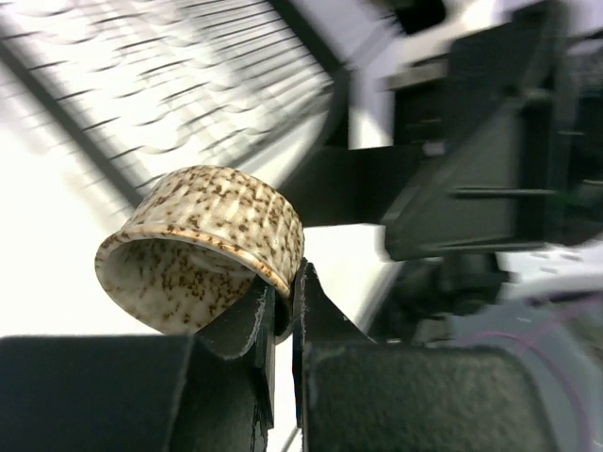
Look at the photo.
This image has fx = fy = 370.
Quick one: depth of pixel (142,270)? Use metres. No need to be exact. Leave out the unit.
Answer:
0.14
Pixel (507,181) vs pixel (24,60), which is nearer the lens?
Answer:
pixel (507,181)
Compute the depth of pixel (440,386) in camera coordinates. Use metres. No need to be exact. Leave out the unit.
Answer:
0.03
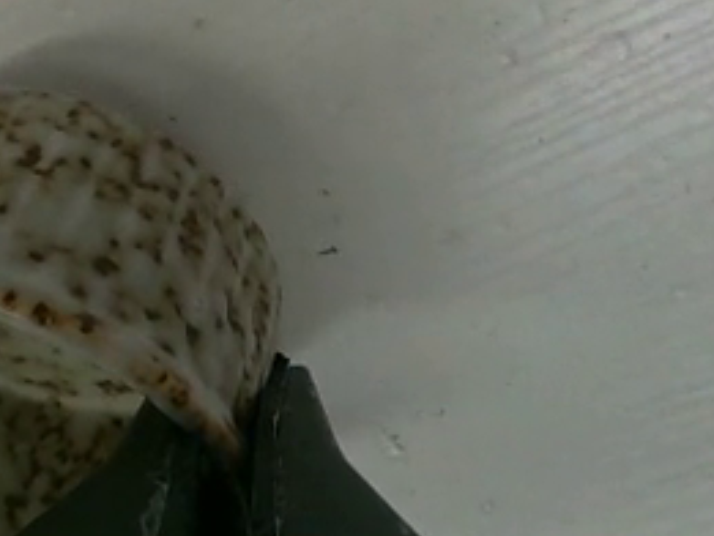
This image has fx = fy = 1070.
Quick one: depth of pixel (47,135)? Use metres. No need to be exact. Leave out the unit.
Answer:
0.12
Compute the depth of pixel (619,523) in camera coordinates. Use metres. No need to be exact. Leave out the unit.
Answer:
0.18
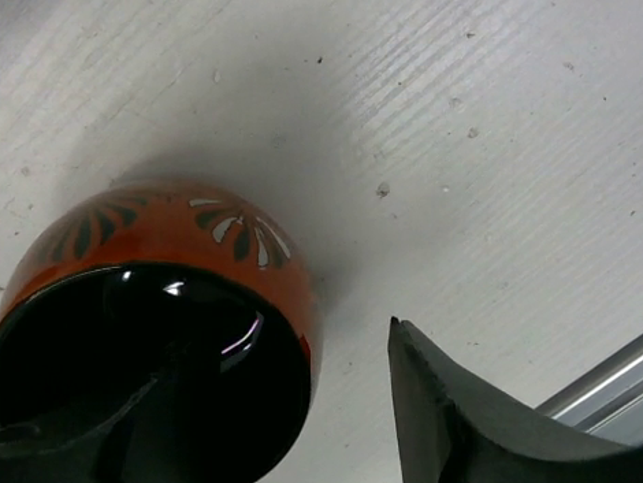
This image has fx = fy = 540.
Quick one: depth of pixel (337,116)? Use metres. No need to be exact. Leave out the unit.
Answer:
0.16
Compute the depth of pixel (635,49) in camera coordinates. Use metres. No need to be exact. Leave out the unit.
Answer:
0.15
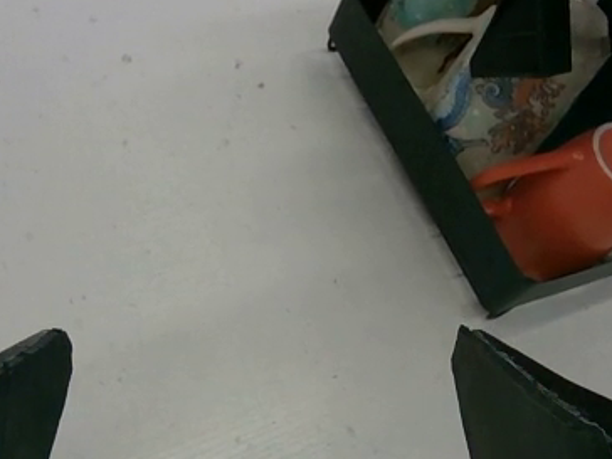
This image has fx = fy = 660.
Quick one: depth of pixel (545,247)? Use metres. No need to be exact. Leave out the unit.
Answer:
0.46
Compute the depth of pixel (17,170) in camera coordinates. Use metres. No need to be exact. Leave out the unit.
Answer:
0.44
